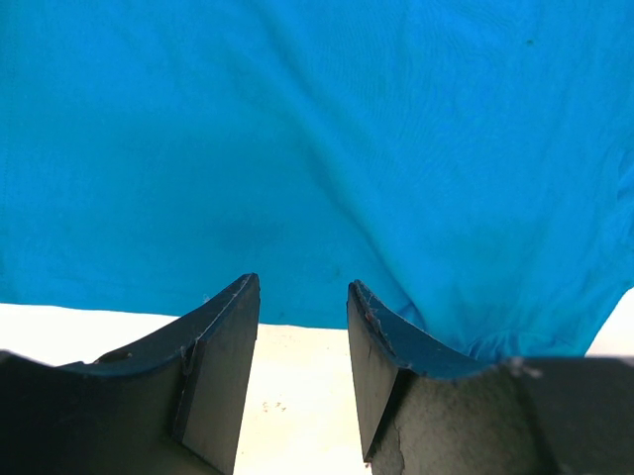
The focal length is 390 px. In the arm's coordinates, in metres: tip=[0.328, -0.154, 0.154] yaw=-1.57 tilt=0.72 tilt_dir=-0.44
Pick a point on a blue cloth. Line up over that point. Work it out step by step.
Blue cloth: at (432, 152)
Spot straight below the gripper: (242, 220)
Gap right in the image ≈ 0.153 m
Gap up in the image ≈ 0.047 m
Image right, in the arm's axes = (cos(yaw), sin(yaw)) = (cos(-1.57), sin(-1.57)) = (0.001, -1.000)
Image up, in the arm's axes = (-sin(yaw), cos(yaw)) = (1.000, 0.001)
Move = gap right · image right + gap up · image up = 0.153 · (0.001, -1.000) + 0.047 · (1.000, 0.001) = (0.047, -0.153) m
New position = tip + move = (0.328, -0.154) + (0.047, -0.153) = (0.375, -0.307) m
Distance to move = √(0.047² + (-0.153)²) = 0.160 m
Lined up before the move (within 0.02 m)? 0.160 ≥ 0.02, so no
